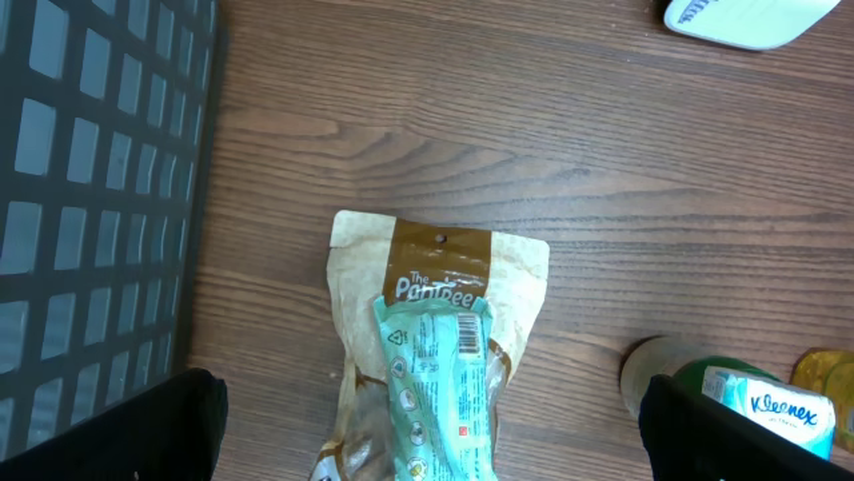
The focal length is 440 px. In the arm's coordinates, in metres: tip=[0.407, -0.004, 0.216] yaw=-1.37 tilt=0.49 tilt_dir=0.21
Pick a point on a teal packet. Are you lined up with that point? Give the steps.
Teal packet: pixel (434, 333)
Where the gripper would land: (428, 305)
Error right in the picture ≈ 0.004 m
Error up in the picture ≈ -0.016 m
Picture right, in the arm's axes = (cos(yaw), sin(yaw)) = (cos(-1.37), sin(-1.37)) = (0.199, -0.980)
Picture up, in the arm's axes = (-sin(yaw), cos(yaw)) = (0.980, 0.199)
Move = error right · picture right + error up · picture up = 0.004 · (0.199, -0.980) + (-0.016) · (0.980, 0.199) = (-0.015, -0.007) m
New position = tip + move = (0.407, -0.004) + (-0.015, -0.007) = (0.392, -0.011) m
Length of the move = √((-0.015)² + (-0.007)²) = 0.017 m
Lined up (within 0.02 m)? 0.017 < 0.02, so yes
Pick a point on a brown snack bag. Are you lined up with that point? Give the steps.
Brown snack bag: pixel (404, 261)
Where the gripper would land: (428, 305)
Error right in the picture ≈ -0.016 m
Error up in the picture ≈ 0.028 m
Picture right, in the arm's axes = (cos(yaw), sin(yaw)) = (cos(-1.37), sin(-1.37)) = (0.199, -0.980)
Picture up, in the arm's axes = (-sin(yaw), cos(yaw)) = (0.980, 0.199)
Move = error right · picture right + error up · picture up = -0.016 · (0.199, -0.980) + 0.028 · (0.980, 0.199) = (0.024, 0.021) m
New position = tip + move = (0.407, -0.004) + (0.024, 0.021) = (0.431, 0.017) m
Length of the move = √(0.024² + 0.021²) = 0.032 m
Lined up (within 0.02 m)? 0.032 ≥ 0.02, so no
